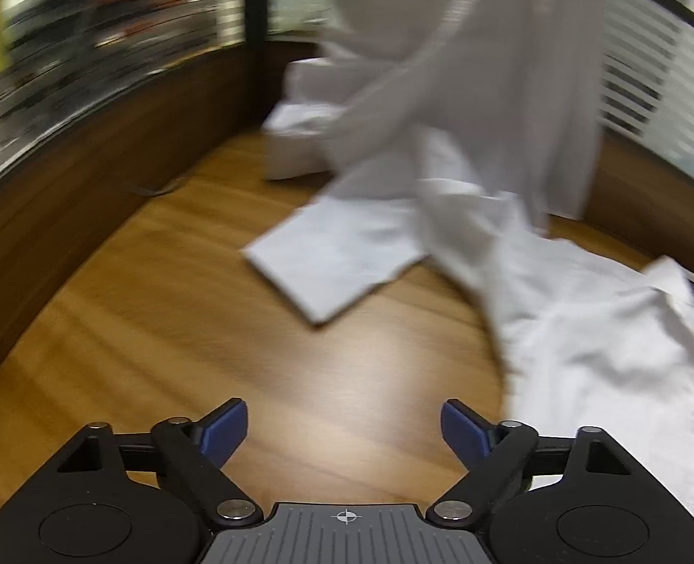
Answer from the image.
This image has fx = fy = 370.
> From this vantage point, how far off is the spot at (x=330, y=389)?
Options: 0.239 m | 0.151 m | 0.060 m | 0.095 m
0.239 m
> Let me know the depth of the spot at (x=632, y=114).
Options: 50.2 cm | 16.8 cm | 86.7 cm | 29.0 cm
29.0 cm
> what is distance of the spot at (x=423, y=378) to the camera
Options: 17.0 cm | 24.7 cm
24.7 cm
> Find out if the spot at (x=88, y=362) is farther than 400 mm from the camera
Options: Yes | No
No
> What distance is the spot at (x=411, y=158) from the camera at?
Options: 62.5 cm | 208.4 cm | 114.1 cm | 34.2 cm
34.2 cm
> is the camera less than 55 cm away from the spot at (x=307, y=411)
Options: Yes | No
Yes
